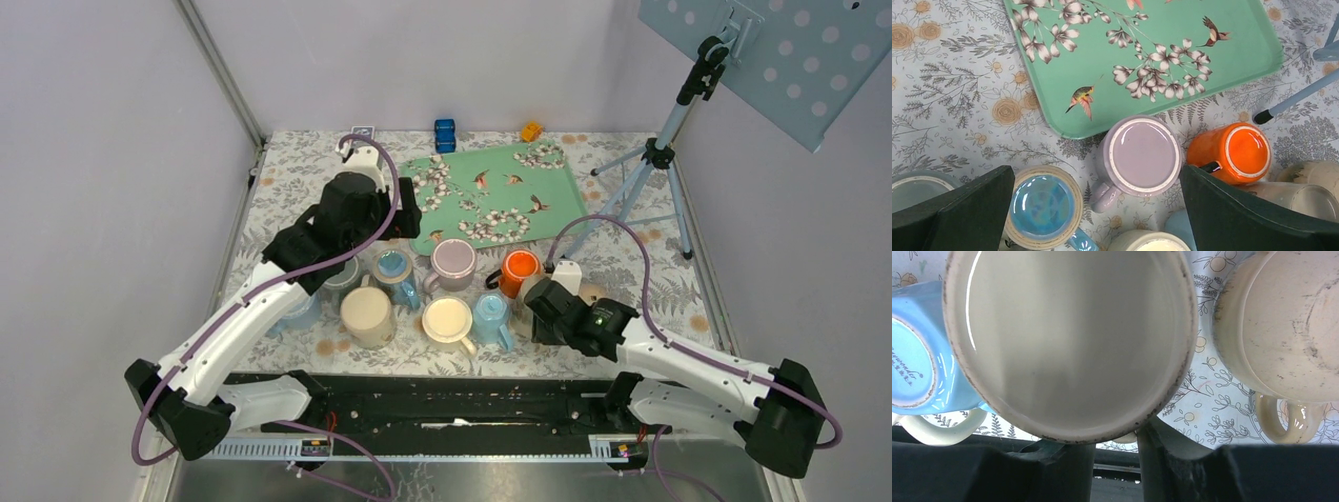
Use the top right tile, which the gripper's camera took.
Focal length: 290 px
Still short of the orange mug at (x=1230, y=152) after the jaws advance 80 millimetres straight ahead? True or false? True.
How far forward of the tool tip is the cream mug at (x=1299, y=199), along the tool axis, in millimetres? About 71 millimetres.
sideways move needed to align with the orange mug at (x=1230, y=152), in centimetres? Maybe 17.0 centimetres to the right.
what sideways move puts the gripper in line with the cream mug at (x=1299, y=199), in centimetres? About 22.9 centimetres to the right, I think.
